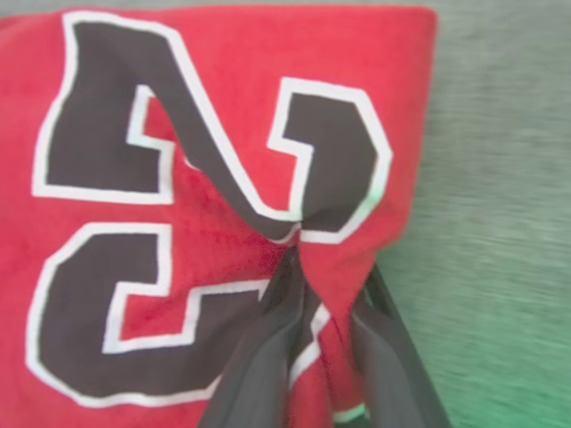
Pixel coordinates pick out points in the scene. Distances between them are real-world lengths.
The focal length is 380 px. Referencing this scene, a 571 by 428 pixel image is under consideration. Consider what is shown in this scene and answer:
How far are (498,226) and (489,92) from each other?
0.035 m

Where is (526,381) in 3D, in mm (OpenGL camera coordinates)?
(55, -38, -85)

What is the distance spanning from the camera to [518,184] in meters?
0.090

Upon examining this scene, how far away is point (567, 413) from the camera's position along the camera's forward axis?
82 millimetres

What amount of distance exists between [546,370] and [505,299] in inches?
0.69

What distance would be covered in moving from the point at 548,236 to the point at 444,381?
4.2cm

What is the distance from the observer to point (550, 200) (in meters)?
0.087

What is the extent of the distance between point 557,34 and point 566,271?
0.061 m

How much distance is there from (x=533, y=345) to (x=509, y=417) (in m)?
0.017

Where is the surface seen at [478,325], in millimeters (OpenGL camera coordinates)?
(46, -27, -89)

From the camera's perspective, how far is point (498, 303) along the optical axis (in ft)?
0.289

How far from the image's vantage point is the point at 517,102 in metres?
0.092

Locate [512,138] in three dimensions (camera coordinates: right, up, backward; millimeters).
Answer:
(57, 19, -91)

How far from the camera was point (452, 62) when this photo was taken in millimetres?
98

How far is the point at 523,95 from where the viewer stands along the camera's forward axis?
92 mm

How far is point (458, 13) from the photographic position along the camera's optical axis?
0.326 feet

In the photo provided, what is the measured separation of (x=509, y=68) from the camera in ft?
0.307
